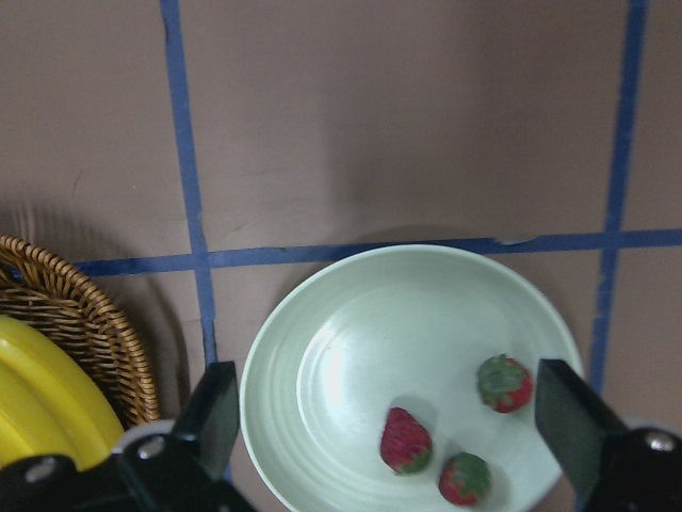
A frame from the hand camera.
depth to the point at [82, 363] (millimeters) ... 325
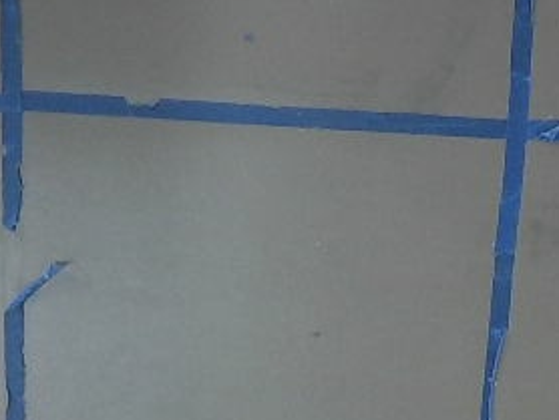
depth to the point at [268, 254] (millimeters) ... 467
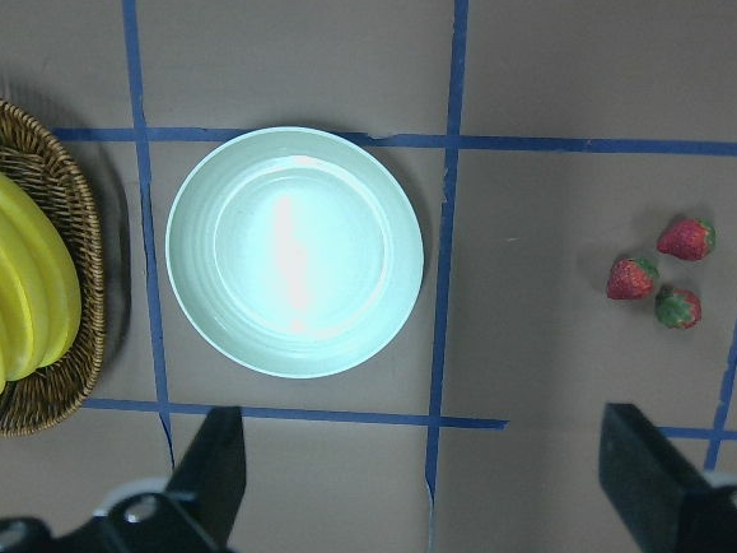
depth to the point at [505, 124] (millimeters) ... 436
